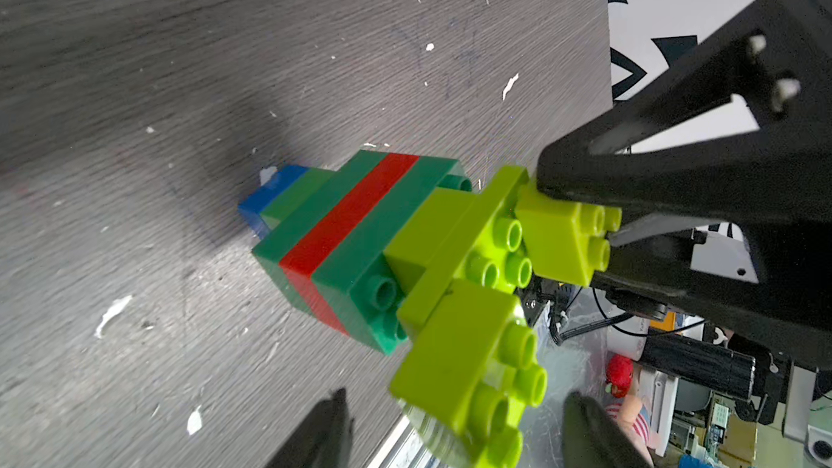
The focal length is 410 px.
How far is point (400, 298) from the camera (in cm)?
13.1
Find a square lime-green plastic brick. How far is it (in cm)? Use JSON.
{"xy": [468, 379], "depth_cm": 8.9}
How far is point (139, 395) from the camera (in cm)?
16.1
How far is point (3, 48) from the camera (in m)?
0.123
